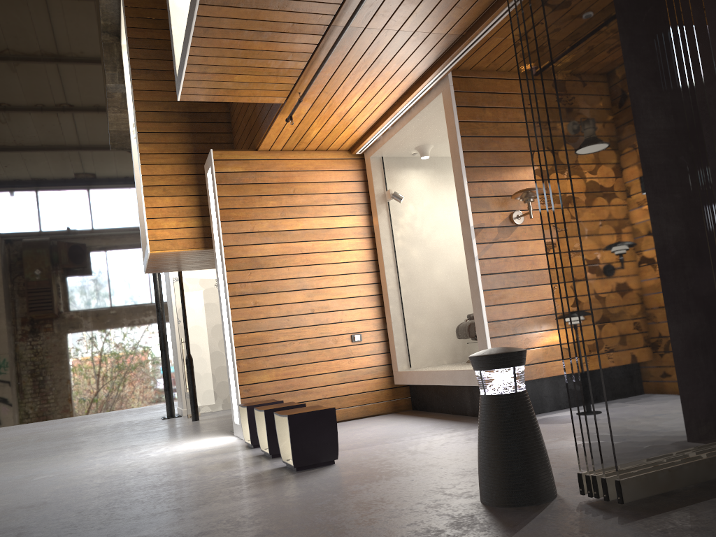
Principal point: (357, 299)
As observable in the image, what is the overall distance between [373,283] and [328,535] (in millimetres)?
4632

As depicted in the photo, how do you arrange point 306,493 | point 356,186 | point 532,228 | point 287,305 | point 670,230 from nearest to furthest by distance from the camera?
point 670,230, point 306,493, point 532,228, point 287,305, point 356,186

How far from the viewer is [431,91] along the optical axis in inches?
222

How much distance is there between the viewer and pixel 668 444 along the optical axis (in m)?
2.59

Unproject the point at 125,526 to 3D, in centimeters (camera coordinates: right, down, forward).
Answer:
(-123, 120, 329)

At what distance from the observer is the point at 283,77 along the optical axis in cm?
510

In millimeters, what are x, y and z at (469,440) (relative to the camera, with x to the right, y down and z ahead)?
(825, 1041, 4581)

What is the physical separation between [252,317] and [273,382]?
28.6 inches

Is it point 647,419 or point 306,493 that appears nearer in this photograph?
point 647,419

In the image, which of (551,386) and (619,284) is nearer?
(619,284)

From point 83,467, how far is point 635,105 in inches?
215

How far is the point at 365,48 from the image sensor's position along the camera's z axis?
15.7 ft

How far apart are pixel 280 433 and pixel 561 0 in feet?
10.7

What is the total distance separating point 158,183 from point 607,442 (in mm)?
6372

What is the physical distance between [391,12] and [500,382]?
2.85 m

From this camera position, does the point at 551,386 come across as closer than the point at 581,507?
No

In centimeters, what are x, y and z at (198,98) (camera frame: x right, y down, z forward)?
(-136, -172, 529)

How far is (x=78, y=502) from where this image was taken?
412 centimetres

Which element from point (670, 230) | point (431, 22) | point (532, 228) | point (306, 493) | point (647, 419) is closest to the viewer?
point (647, 419)

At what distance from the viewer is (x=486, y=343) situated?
5170 millimetres

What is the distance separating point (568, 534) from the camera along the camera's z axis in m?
2.27

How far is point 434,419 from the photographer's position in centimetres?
604

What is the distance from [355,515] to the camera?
2908 millimetres
